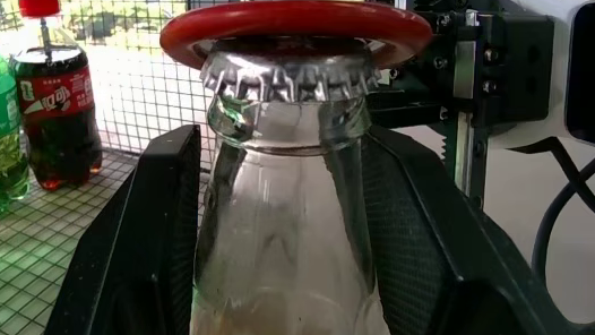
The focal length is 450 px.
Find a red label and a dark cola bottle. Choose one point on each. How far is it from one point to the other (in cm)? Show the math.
Red label: pixel (49, 96), depth ≈ 33.1 cm
Dark cola bottle: pixel (49, 68), depth ≈ 32.9 cm
Gap in the image plane ≈ 2.1 cm
Depth gap = 33.1 - 32.9 = 0.2 cm
Straight-line distance = √(gap in the image plane² + depth gap²) = √(2.1² + 0.2²) = 2.1 cm
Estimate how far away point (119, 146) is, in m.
0.43
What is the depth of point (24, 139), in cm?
35.3
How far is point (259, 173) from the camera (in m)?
0.08
